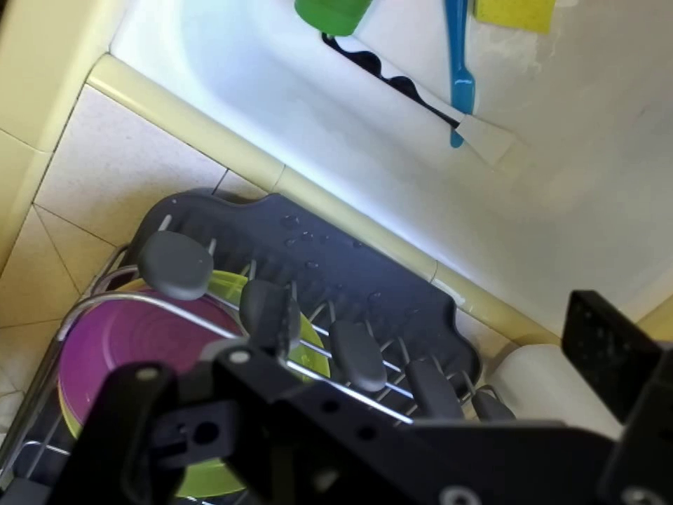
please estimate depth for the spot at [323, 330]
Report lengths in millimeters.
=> 374 mm
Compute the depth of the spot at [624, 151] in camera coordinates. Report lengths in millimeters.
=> 508 mm
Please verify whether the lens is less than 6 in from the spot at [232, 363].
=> yes
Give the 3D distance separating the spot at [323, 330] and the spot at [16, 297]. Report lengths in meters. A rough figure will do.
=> 0.27 m
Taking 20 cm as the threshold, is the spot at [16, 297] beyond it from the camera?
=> yes
